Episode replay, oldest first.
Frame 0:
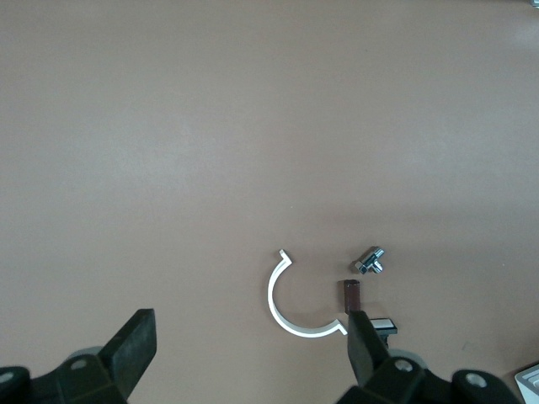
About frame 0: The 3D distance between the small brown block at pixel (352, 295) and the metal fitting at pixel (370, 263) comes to 7.0 cm.
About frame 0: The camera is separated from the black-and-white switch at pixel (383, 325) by 61.1 cm.
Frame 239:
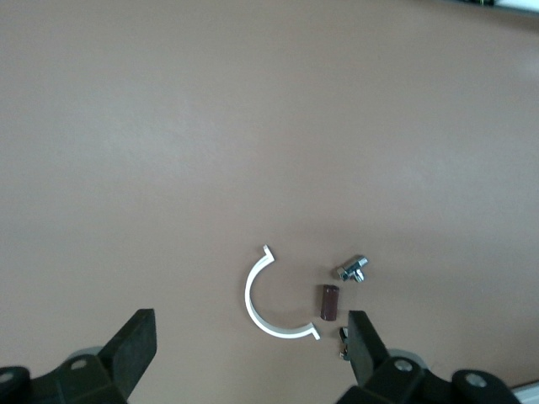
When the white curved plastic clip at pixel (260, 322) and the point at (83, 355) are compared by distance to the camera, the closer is the point at (83, 355).
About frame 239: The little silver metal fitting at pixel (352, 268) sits 59.9 cm from the camera.
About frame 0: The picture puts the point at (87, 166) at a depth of 60.6 cm.
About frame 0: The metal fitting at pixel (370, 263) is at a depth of 60.6 cm.
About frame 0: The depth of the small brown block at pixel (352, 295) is 60.8 cm.
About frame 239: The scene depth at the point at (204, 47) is 57.7 cm.
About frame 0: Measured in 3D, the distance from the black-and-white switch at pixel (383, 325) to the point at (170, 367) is 42.2 cm.
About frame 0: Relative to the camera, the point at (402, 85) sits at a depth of 60.2 cm.
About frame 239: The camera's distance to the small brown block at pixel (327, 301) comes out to 60.2 cm.
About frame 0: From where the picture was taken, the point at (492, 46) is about 59.9 cm away.
